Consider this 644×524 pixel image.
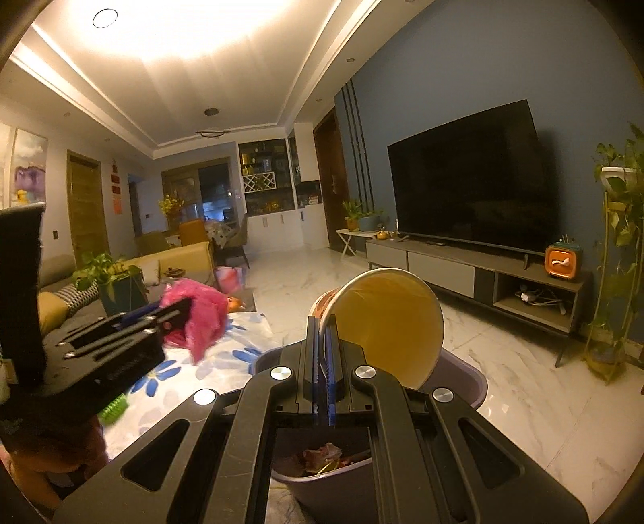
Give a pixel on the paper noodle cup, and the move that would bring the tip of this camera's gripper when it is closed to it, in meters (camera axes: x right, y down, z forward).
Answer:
(386, 322), offset (0.041, 0.001, 0.024)

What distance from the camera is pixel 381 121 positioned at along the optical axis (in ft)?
7.41

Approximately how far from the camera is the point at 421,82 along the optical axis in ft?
5.04

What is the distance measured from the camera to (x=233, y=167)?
4.64m

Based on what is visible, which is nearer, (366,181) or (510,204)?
(510,204)

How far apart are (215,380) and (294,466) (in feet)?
0.67

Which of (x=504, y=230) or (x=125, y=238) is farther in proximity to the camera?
(x=125, y=238)

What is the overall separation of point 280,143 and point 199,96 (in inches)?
91.95

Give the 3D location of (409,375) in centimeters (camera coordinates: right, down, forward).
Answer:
(5.5, 6.9, 13.8)

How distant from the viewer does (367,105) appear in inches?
94.72

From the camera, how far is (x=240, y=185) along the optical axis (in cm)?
473.8

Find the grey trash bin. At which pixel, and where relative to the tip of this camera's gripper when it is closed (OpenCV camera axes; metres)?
(467, 383), offset (0.154, 0.090, 0.082)

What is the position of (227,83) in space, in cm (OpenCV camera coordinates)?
(-124.8, -238.7, 248.6)

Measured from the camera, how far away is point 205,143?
166.55 inches

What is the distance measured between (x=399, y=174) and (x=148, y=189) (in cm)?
486.3

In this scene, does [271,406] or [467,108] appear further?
[467,108]

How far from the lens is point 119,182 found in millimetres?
3062

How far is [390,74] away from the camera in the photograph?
6.077ft

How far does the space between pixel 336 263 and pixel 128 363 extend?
3236mm
